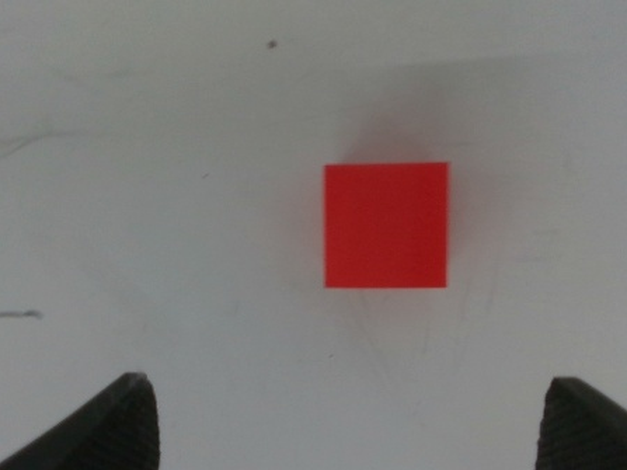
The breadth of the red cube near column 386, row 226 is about 5 centimetres.
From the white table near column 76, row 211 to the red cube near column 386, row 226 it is 16 centimetres.
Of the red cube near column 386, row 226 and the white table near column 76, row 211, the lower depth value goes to the red cube.
